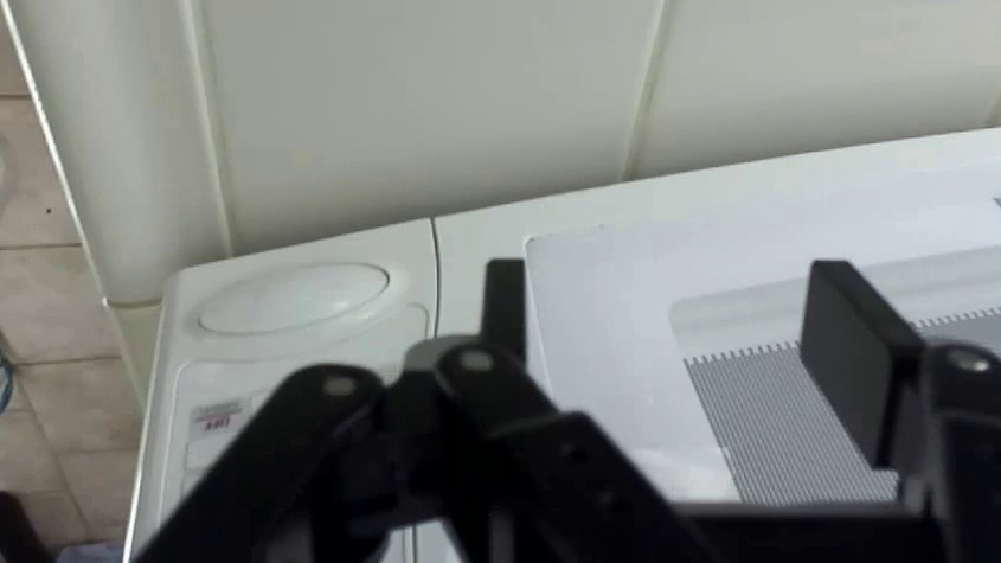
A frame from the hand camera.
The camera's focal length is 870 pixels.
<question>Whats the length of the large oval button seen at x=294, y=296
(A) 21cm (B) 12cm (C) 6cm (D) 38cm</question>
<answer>C</answer>
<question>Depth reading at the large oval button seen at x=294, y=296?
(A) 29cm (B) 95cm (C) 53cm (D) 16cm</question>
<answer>A</answer>
